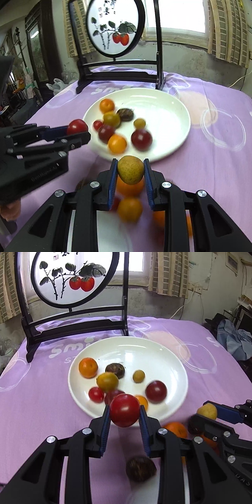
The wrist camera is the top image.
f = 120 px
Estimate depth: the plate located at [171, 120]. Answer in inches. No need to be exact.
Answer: About 11 in.
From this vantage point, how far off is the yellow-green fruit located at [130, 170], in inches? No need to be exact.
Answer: Approximately 4 in.
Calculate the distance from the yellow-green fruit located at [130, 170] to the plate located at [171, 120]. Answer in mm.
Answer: Looks like 216 mm.
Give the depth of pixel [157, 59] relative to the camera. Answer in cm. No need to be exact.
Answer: 33 cm or so.
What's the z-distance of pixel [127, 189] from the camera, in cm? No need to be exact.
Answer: Its depth is about 15 cm.
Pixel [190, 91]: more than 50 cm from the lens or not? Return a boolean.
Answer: False
